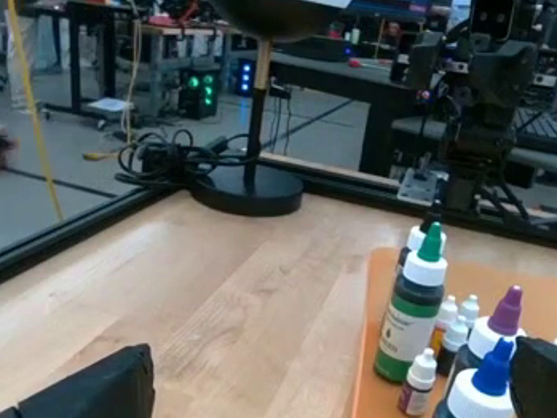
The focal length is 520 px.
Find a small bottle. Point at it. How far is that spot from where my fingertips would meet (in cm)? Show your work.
Where the fingertips would meet: at (328, 354), depth ≈ 11.0 cm
Small bottle: at (415, 393), depth ≈ 34.3 cm
Ahead = object depth - fingertip depth = 34.3 - 11.0 = 23.3 cm
Right of the fingertips ≈ 8.0 cm
Down from the fingertips ≈ 6.7 cm
Straight-line distance = √(ahead² + right² + down²) = √(23.3² + 8.0² + 6.7²) = 25.5 cm
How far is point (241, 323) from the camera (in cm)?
42.9
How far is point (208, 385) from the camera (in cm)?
35.4
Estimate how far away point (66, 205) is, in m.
2.73
